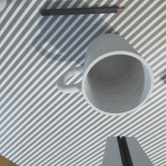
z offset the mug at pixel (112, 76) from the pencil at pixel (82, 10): 4.2 cm.
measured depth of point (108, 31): 24.0 cm.
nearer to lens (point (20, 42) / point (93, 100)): Point (93, 100).
